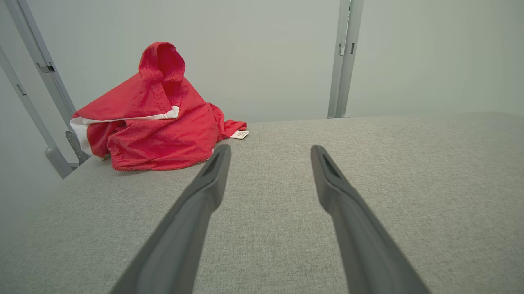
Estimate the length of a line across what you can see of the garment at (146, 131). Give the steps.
Real size ≈ 18.1 cm
Edge pixels: (112, 163), (194, 89)
Size in pixels = √((194 − 112)² + (163 − 89)²) = 110 px
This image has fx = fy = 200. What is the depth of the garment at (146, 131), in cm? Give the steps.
Depth = focal length × real size ÷ size in pixels = 200 × 18.1 ÷ 110 = 32.9 cm
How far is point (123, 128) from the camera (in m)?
0.309
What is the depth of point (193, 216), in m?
0.066
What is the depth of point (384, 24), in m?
0.635
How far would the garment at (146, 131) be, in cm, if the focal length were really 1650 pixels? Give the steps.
Depth = focal length × real size ÷ size in pixels = 1650 × 18.1 ÷ 110 = 271.5 cm
